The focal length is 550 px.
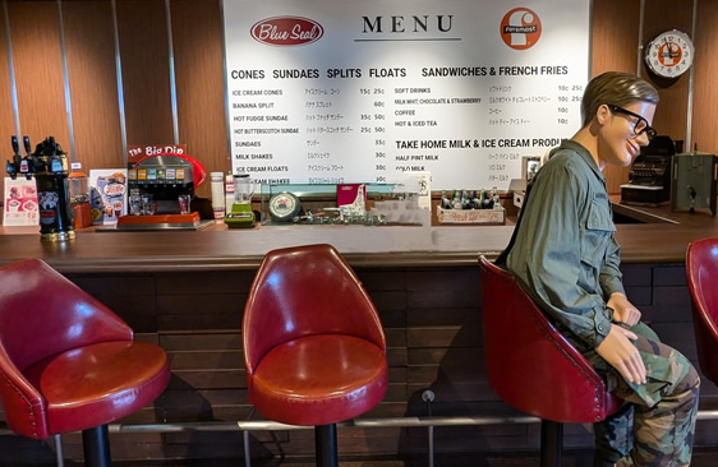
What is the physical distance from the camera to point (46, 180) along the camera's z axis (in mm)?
2408

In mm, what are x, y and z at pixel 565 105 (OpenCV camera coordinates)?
(1617, -1004, 4144)

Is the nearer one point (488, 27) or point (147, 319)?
point (147, 319)

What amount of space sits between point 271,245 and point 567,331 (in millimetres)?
1203

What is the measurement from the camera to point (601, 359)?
4.88 feet

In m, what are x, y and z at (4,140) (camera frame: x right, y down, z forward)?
(-2.69, -0.71, 4.48)

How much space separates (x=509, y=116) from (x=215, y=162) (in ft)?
7.66

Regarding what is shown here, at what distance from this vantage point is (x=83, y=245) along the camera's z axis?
7.67ft

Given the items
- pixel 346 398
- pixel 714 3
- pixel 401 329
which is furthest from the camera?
pixel 714 3

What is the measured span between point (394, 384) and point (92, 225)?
9.29 ft

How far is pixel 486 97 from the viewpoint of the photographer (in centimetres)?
420

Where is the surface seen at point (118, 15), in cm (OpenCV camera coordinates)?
(-179, -164, 431)

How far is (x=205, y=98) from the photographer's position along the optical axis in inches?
172

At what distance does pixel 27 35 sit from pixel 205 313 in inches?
129

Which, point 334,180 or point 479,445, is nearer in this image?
point 479,445

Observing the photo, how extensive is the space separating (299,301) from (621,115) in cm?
117

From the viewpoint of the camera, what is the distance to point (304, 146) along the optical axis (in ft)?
14.3

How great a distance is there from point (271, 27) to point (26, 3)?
71.4 inches

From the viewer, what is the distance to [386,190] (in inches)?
142

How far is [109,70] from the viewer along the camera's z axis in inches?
172

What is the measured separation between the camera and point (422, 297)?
2.30 metres

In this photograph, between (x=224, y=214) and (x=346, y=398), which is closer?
(x=346, y=398)

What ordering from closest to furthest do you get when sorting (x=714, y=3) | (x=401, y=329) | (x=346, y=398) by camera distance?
(x=346, y=398) → (x=401, y=329) → (x=714, y=3)
